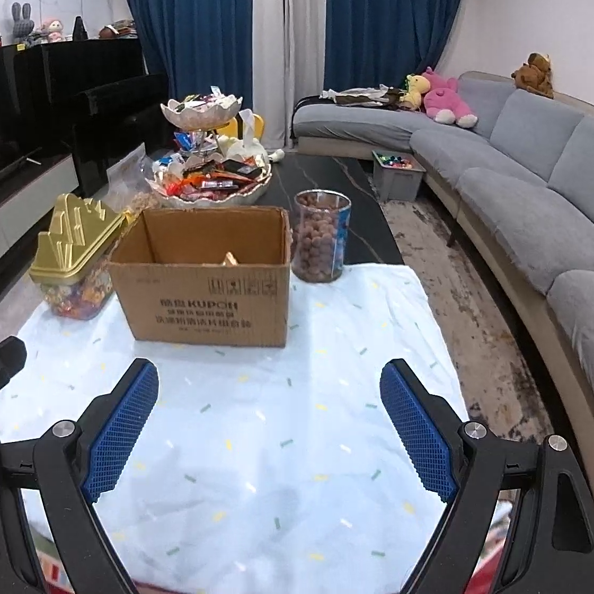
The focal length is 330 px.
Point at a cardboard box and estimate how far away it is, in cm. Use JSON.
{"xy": [174, 289], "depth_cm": 39.7}
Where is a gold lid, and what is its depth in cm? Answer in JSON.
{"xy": [83, 227], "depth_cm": 49.3}
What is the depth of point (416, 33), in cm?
197.9
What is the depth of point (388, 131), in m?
1.79
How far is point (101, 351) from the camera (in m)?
0.45
